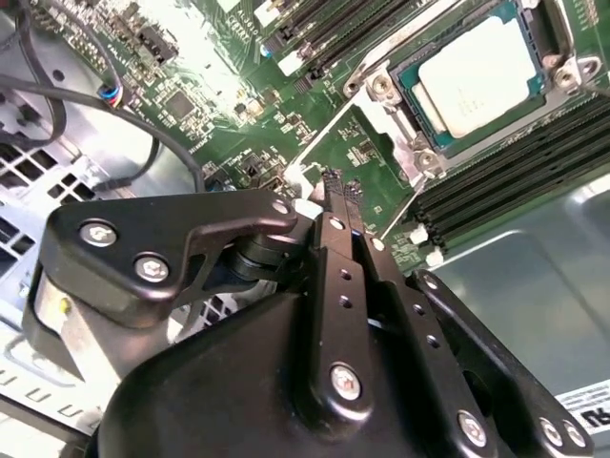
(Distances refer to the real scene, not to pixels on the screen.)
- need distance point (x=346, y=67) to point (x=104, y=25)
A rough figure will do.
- 4 inches
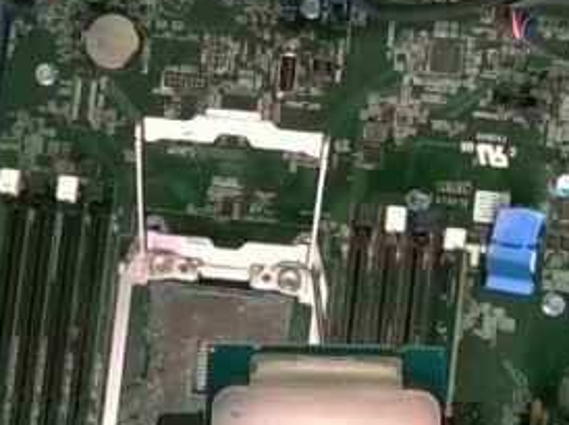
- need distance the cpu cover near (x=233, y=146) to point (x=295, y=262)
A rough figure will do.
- 2 inches
